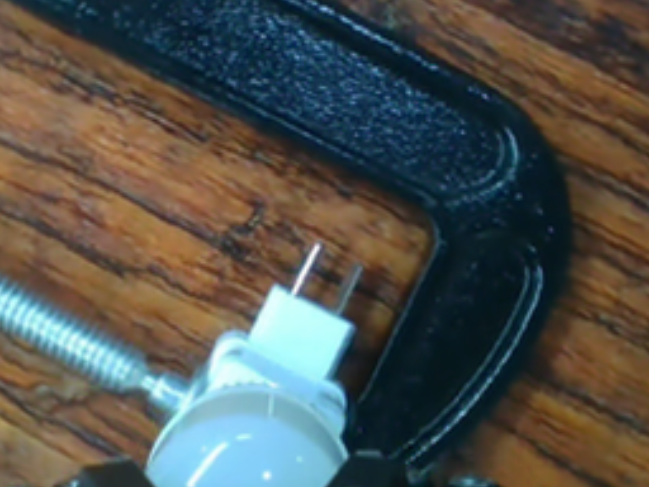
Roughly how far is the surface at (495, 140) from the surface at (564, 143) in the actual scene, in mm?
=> 27
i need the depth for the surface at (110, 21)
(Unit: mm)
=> 340
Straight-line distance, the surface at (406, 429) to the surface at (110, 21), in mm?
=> 152
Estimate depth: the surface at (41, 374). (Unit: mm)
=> 359
